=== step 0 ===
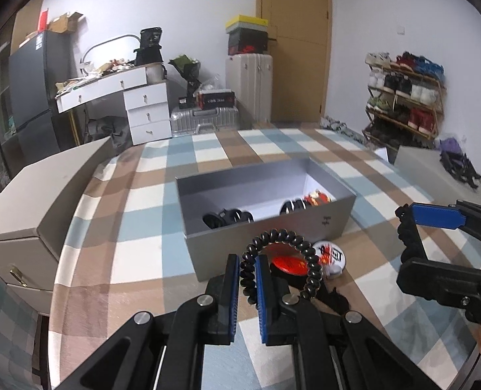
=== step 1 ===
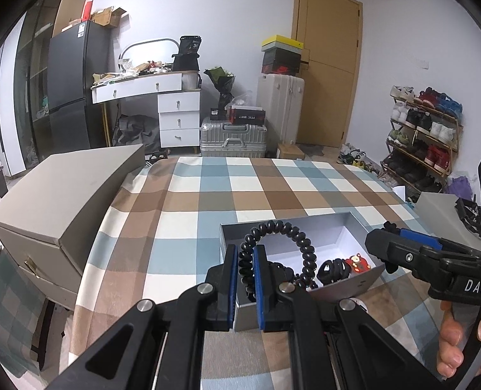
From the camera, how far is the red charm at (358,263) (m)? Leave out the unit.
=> 0.171
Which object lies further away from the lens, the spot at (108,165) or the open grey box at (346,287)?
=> spot at (108,165)
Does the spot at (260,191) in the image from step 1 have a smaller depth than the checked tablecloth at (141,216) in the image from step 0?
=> Nope.
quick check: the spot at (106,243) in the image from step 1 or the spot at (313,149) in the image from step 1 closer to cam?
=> spot at (106,243) in the image from step 1
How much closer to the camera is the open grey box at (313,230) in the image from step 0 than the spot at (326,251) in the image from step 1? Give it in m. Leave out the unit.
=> 0.059
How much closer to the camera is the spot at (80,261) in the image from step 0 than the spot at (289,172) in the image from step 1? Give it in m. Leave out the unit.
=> 0.288
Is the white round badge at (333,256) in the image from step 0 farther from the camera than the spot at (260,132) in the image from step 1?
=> Nope.
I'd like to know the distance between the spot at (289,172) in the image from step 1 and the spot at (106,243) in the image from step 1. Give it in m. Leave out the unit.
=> 0.424
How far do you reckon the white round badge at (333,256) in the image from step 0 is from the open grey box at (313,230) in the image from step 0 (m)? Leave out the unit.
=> 0.041
